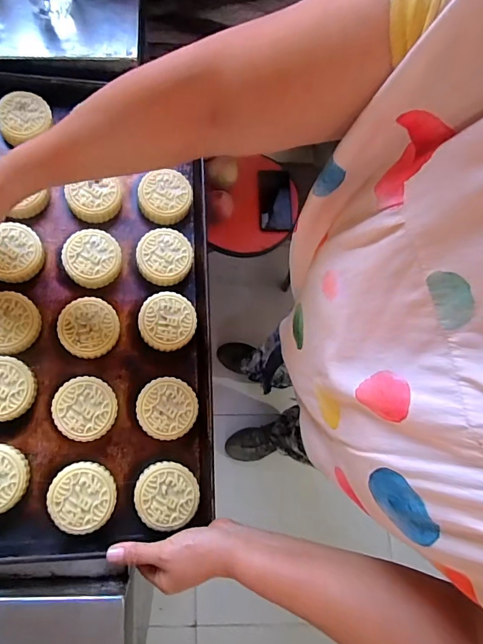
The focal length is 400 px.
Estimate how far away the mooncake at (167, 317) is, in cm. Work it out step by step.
Opposite edges: (166, 291), (166, 352)
True size ≈ 7.5 cm
Apparent size = 352 − 291 = 61 px
Depth = focal length × true size / apparent size = 400 × 7.5 / 61 = 49.2 cm
